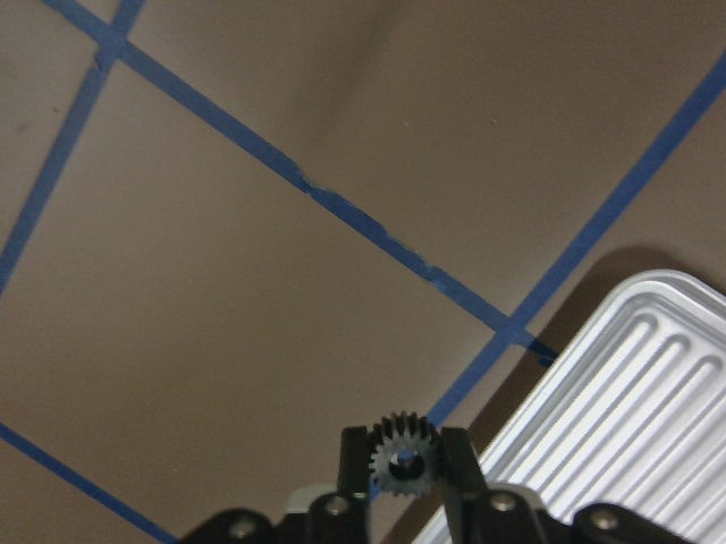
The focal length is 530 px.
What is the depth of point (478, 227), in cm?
25.9
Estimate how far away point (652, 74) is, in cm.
23.2
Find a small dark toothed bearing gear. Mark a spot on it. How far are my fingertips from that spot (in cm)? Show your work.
Where the fingertips would meet: at (404, 461), depth ≈ 16.0 cm
Small dark toothed bearing gear: at (404, 459), depth ≈ 14.2 cm
Ahead = object depth - fingertip depth = 14.2 - 16.0 = -1.8 cm
Right of the fingertips ≈ -0.1 cm
Down from the fingertips ≈ -0.7 cm
Straight-line distance = √(ahead² + right² + down²) = √((-1.8)² + (-0.1)² + (-0.7)²) = 1.9 cm
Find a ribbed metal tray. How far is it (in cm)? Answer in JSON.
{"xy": [621, 425], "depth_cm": 27.7}
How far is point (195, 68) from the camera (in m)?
0.25
